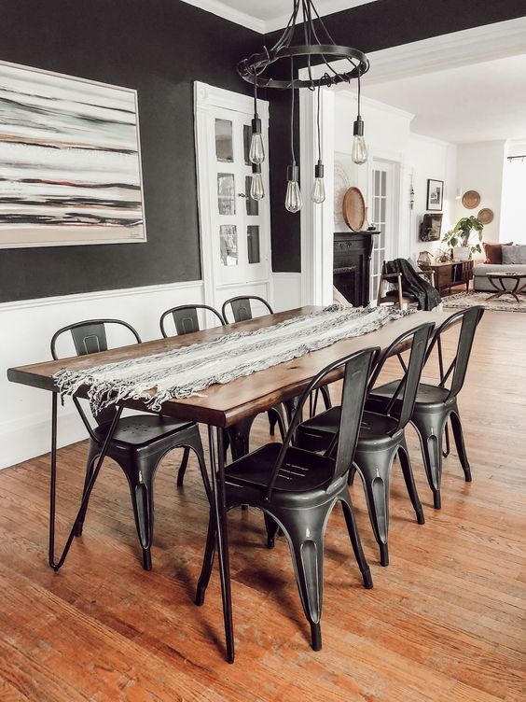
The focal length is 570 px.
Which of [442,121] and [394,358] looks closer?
[394,358]

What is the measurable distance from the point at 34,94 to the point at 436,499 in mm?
3041

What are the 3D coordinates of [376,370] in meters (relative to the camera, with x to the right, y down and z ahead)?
(0.44, 0.08, 2.24)

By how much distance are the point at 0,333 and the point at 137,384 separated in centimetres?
166

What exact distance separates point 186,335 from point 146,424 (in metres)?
0.59

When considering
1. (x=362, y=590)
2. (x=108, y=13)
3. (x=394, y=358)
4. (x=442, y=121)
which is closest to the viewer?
(x=362, y=590)

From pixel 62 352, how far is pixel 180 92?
81.6 inches

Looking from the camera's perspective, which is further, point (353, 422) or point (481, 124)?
point (481, 124)

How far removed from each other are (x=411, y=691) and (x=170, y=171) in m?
3.55

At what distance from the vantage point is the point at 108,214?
3.67 m

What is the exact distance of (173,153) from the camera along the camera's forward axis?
4.13m

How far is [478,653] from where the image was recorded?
1.75 meters

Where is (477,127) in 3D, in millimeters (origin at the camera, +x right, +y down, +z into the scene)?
(3758, -3922, 10016)

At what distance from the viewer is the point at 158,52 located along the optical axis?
3.93 meters

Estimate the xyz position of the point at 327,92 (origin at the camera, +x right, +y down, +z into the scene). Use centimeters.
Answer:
(53, -210, 465)

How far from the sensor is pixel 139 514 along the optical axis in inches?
89.2

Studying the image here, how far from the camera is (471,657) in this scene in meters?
1.73

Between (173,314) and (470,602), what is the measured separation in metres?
2.09

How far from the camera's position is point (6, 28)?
3.07m

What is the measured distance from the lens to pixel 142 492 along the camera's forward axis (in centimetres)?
227

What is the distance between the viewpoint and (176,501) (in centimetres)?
282

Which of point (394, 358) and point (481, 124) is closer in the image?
point (394, 358)

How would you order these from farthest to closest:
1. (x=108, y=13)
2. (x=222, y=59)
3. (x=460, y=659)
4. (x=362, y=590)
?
(x=222, y=59), (x=108, y=13), (x=362, y=590), (x=460, y=659)
